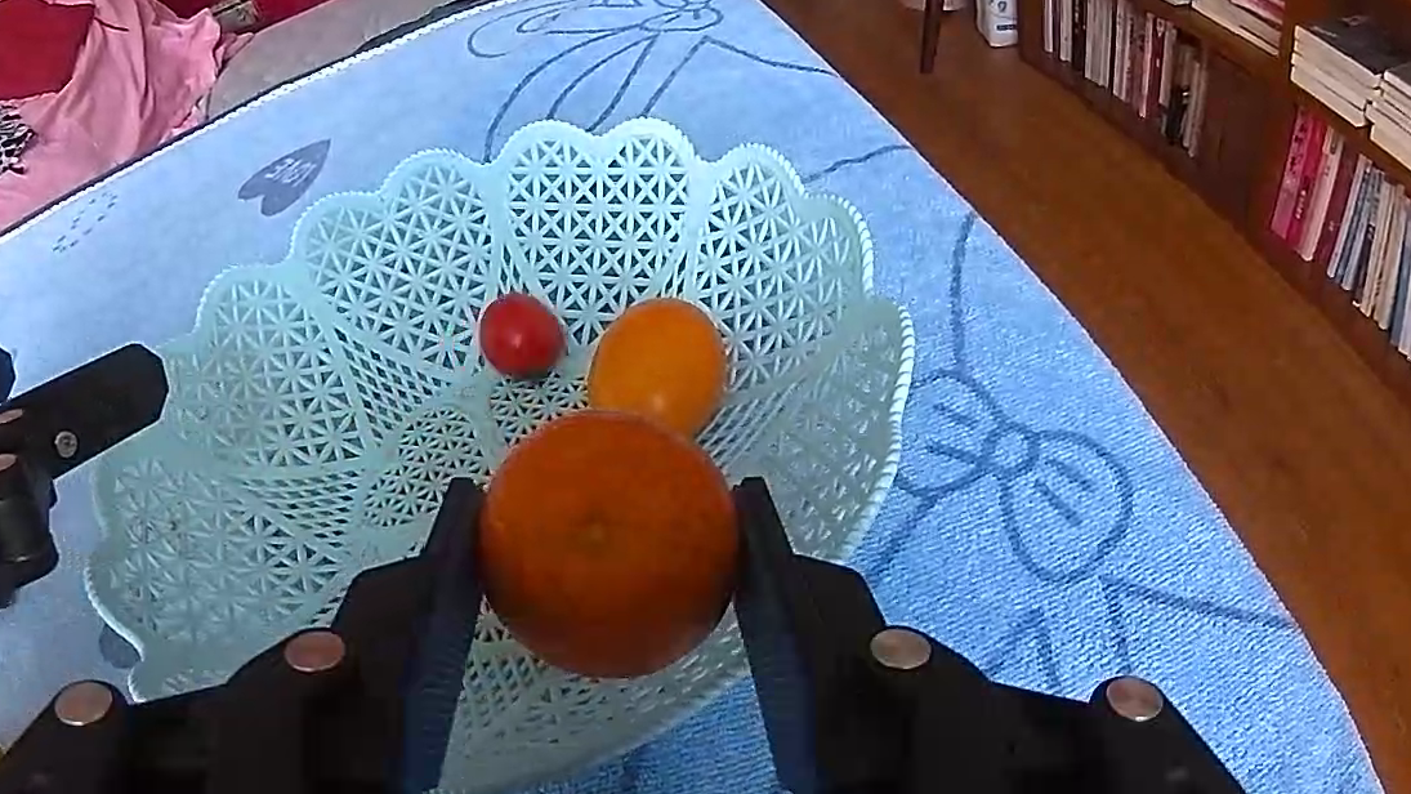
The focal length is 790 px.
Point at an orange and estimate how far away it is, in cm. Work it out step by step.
Location: (606, 514)
Opposite edges: (479, 543), (736, 543)
Size in the image = 736 − 479 = 257 px
True size ≈ 3.5 cm
Distance from the camera = focal length × true size / size in the image = 790 × 3.5 / 257 = 10.8 cm
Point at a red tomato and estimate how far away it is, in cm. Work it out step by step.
Location: (519, 334)
Opposite edges: (479, 335), (565, 335)
Size in the image = 565 − 479 = 86 px
True size ≈ 2.6 cm
Distance from the camera = focal length × true size / size in the image = 790 × 2.6 / 86 = 23.9 cm
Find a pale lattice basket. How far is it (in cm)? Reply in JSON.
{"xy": [334, 386], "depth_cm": 25.7}
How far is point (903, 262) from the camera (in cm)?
25.5
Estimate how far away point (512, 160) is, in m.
0.270
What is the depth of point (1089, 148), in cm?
136.7
